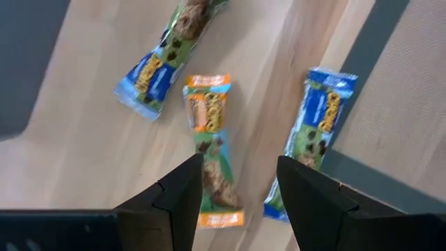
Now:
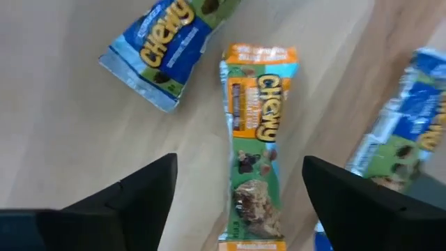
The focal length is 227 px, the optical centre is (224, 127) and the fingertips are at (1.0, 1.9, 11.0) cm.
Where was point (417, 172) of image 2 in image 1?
[323, 148]
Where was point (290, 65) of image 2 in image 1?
[225, 85]
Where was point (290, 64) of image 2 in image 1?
[225, 84]
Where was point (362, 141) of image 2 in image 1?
[290, 133]
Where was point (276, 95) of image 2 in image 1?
[216, 103]
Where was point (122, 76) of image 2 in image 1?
[125, 100]
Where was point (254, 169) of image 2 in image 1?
[208, 152]
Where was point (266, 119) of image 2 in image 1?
[211, 119]
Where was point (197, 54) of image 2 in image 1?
[168, 84]
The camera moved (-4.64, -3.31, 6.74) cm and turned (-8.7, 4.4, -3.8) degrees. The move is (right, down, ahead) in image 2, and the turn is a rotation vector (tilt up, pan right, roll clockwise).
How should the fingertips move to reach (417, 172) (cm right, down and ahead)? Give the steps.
In image 1: (323, 148)
Lens distortion: small
With the camera's turn undone = (323, 148) rotated by (8.7, -4.4, 3.8) degrees = (302, 119)
Parallax in x = 302 - 417 = -115 px
Pixels from centre = 302 - 224 = 78 px
Depth = (focal length * move right - pixels from centre * move ahead) / parallax = (227 * (-4.64) - 78 * 6.74) / (-115) = (-1053.28 - 525.72) / (-115) = -1579 / (-115) = 13.7 cm
Right of the camera ~ 11.9 cm
Down from the camera ~ 2.8 cm
Offset = (right, down, depth) - fingertips = (11.9, 2.8, 13.7) - (1.0, 1.9, 11.0) = (10.9, 0.9, 2.7) cm
Is that point where the fingertips would close? no
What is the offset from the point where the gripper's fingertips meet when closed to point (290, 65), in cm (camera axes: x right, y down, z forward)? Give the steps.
In image 1: (225, 85)
Lens distortion: small
With the camera's turn undone = (225, 85) rotated by (8.7, -4.4, 3.8) degrees = (211, 47)
Parallax in x = 211 - 290 = -79 px
Pixels from centre = 211 - 224 = -13 px
Depth = (focal length * move right - pixels from centre * move ahead) / parallax = (227 * (-4.64) - (-13) * 6.74) / (-79) = (-1053.28 - (-87.62)) / (-79) = -965.66 / (-79) = 12.2 cm
Right of the camera = (x - centre x) * depth / focal length = (290 - 224) * 12.2 / 227 = 3.5 cm
Down from the camera = (y - centre y) * depth / focal length = (65 - 127) * 12.2 / 227 = -3.3 cm
Offset = (right, down, depth) - fingertips = (3.5, -3.3, 12.2) - (1.0, 1.9, 11.0) = (2.5, -5.2, 1.2) cm
Is that point where the fingertips would close? no
